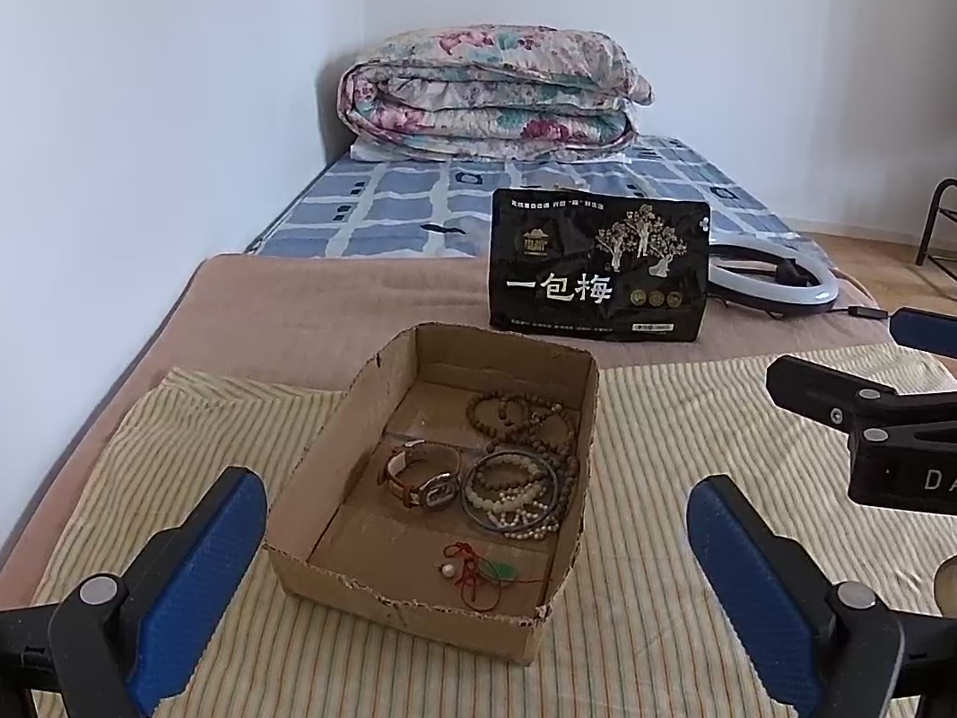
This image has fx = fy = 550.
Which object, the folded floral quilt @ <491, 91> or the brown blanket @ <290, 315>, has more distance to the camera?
the folded floral quilt
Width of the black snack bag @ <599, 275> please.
~15.5 centimetres
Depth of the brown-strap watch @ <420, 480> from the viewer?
~40.0 centimetres
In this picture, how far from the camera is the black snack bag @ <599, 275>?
~57.0 centimetres
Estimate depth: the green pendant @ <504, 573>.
~32.6 centimetres
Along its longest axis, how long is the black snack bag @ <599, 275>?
~23.7 centimetres
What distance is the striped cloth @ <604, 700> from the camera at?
~25.4 centimetres
